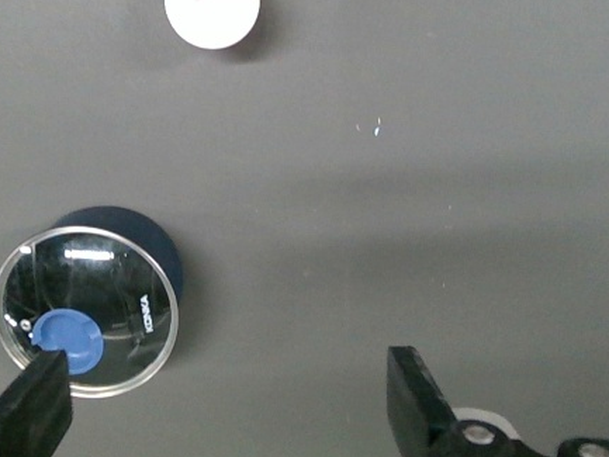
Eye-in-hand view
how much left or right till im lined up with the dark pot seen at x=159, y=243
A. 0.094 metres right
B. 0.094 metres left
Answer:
B.
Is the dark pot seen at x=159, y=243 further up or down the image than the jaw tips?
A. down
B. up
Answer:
B.
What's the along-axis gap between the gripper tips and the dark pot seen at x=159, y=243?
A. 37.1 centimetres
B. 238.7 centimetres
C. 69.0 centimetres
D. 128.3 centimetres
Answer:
A.
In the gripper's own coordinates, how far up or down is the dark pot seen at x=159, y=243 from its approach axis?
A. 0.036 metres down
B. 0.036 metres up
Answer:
A.
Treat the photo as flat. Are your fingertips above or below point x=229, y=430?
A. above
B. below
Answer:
A.
